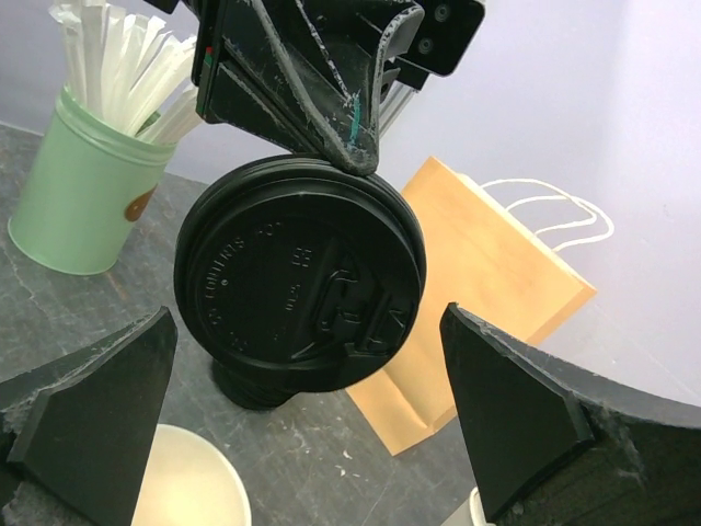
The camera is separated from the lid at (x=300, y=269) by 6.0 in.
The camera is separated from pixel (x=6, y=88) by 23.3 in.
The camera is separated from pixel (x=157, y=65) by 16.6 in.
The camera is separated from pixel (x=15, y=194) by 18.5 in.
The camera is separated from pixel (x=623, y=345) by 27.5 in.
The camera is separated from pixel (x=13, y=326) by 14.0 in.
